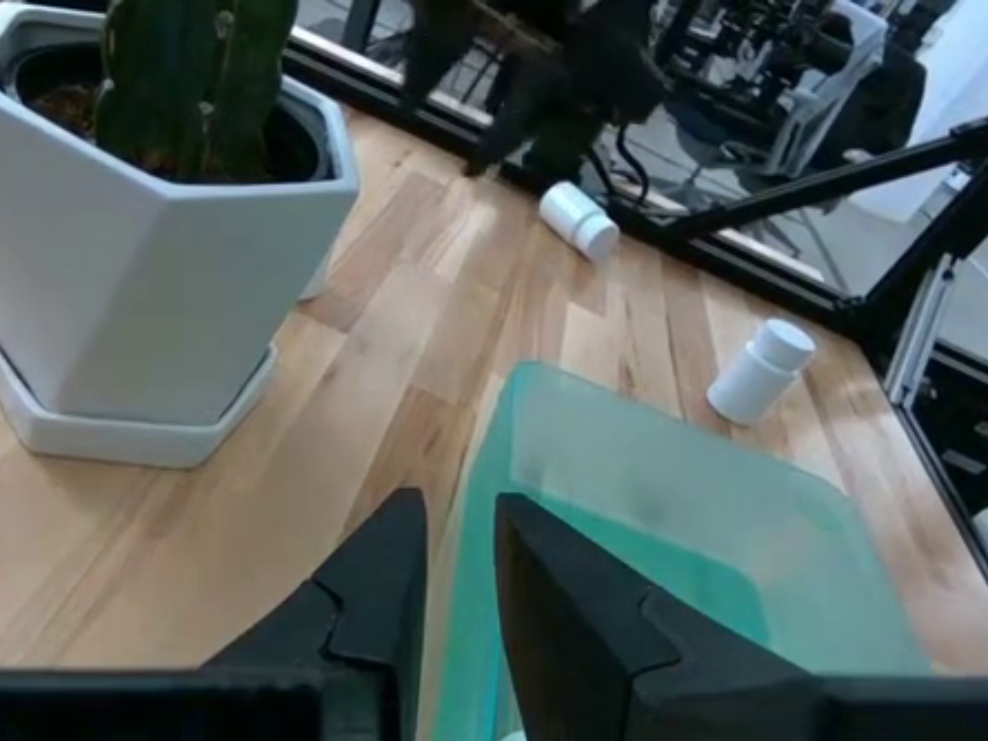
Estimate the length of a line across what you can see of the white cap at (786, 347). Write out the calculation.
True size: about 3.7 cm
Edge pixels: (759, 329), (807, 361)
Size in pixels = sqrt((807 - 759)^2 + (361 - 329)^2) = 58 px
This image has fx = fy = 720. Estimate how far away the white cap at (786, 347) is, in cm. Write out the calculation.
Depth = focal length * true size / size in pixels = 720 * 3.7 / 58 = 45.9 cm
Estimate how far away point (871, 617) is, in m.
0.310
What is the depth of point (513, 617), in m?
0.091
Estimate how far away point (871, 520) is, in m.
0.491
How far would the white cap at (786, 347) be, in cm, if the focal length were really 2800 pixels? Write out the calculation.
Depth = focal length * true size / size in pixels = 2800 * 3.7 / 58 = 178.6 cm
